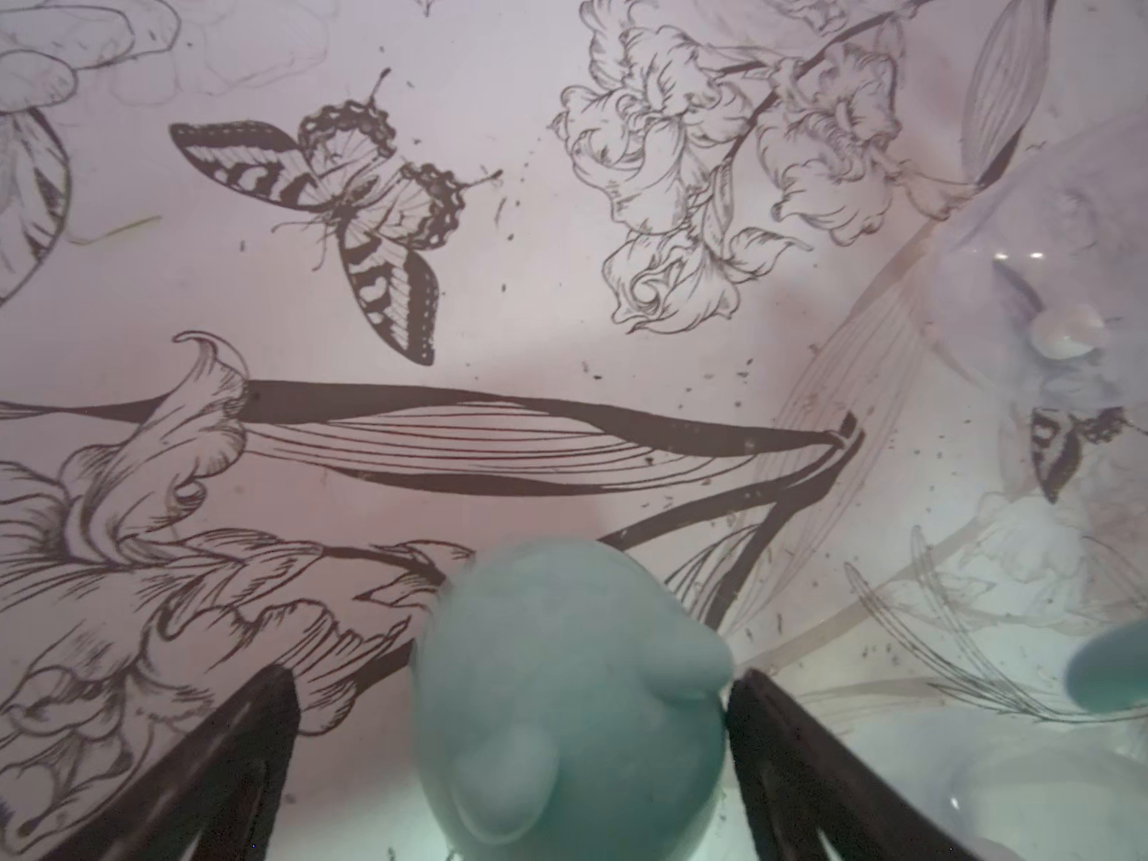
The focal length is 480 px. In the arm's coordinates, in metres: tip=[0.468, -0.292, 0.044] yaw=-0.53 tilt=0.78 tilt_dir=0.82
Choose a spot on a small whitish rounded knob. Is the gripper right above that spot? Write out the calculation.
Small whitish rounded knob: pixel (1065, 330)
Going straight down, the gripper lands at: (515, 695)
Gap right in the picture ~ 0.226 m
Gap up in the picture ~ 0.106 m
Picture right, in the arm's axes = (cos(yaw), sin(yaw)) = (cos(-0.53), sin(-0.53)) = (0.863, -0.506)
Picture up, in the arm's axes = (-sin(yaw), cos(yaw)) = (0.506, 0.863)
Move = gap right * picture right + gap up * picture up = 0.226 * (0.863, -0.506) + 0.106 * (0.506, 0.863) = (0.249, -0.023) m
Target = tip + move = (0.468, -0.292) + (0.249, -0.023) = (0.717, -0.315) m
Distance to move = sqrt(0.249**2 + (-0.023)**2) = 0.250 m
Lined up (within 0.02 m)? 0.250 >= 0.02, so no
